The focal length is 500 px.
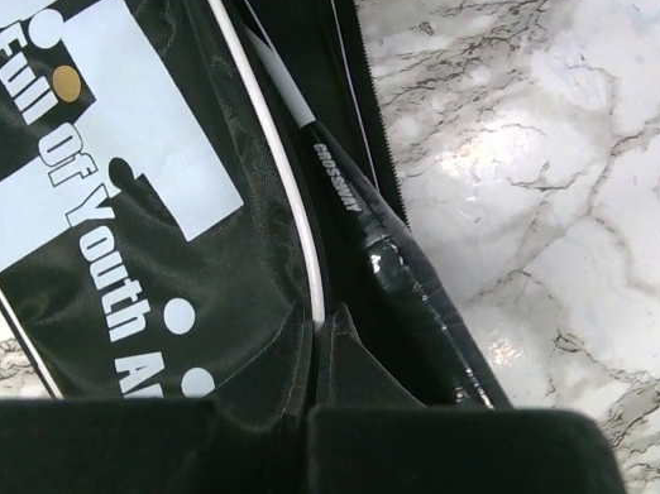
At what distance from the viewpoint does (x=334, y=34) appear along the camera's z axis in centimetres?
21.3

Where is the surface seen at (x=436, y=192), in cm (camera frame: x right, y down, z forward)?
(4.6, -2.3, 21.3)

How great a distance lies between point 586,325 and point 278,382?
0.175 meters

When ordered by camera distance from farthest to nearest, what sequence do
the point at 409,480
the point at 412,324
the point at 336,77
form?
1. the point at 336,77
2. the point at 412,324
3. the point at 409,480

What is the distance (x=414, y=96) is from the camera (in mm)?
215

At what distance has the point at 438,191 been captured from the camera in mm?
213

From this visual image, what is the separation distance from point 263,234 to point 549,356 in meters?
0.136

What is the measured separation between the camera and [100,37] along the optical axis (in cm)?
17.6

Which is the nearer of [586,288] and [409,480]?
[409,480]

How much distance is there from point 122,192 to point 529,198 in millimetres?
167

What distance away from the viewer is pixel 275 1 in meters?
0.207

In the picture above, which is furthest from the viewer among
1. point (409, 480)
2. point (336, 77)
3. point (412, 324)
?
point (336, 77)

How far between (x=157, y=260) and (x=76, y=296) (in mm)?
37

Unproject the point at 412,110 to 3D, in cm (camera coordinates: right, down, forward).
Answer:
(3.6, -5.9, 21.4)

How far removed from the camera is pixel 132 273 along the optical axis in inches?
7.31

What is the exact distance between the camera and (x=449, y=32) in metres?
0.217

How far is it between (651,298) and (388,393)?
0.619 ft

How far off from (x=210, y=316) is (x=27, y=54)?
0.115 metres

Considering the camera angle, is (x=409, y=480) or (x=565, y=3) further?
(x=565, y=3)

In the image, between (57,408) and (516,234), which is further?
(516,234)

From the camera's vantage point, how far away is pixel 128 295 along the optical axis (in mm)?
186

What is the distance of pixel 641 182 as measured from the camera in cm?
21.8

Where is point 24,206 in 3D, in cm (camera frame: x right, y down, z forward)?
(-11.6, -1.5, 19.0)
